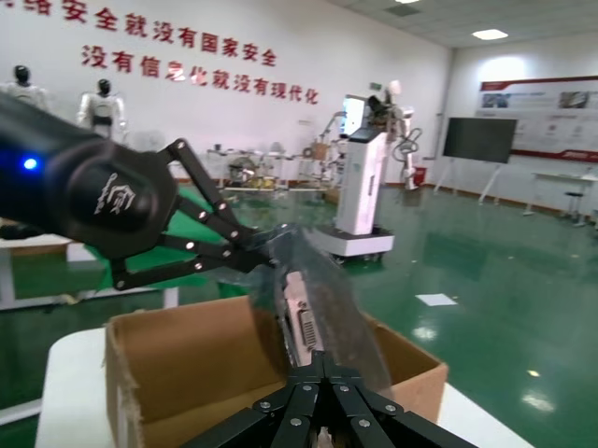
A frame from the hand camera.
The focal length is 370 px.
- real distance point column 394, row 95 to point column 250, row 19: 13.0 feet.
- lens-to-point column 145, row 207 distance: 0.8 feet.
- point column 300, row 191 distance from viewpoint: 21.4 feet.
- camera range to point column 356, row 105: 23.7 feet.
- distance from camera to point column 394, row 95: 10.7 feet.
